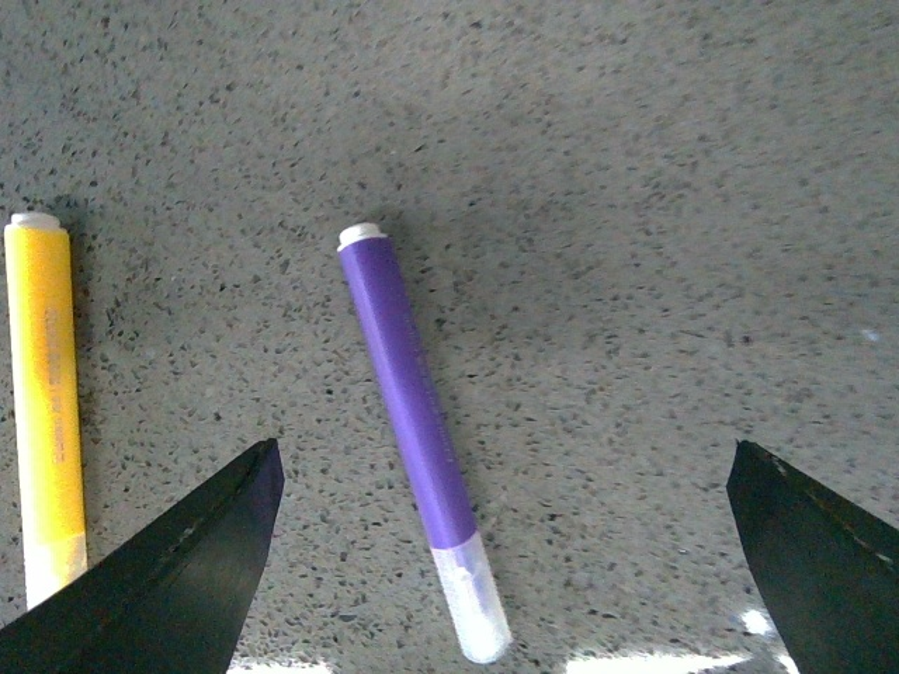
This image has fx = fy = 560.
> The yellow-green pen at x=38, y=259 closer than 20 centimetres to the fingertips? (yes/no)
yes
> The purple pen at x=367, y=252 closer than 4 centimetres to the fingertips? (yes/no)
no
